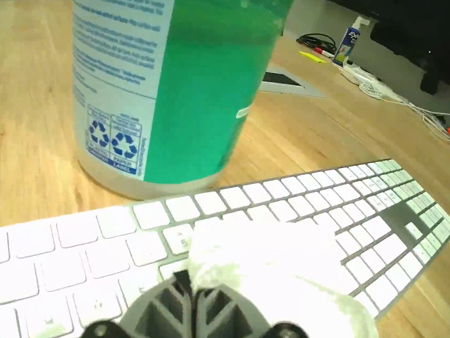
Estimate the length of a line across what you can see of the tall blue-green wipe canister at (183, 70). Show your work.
Actual size: about 9.7 cm
Opposite edges: (72, 70), (265, 70)
Size in the image = 265 - 72 = 193 px
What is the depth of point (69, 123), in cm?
19.6
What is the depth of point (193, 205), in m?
0.152
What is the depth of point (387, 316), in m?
0.142
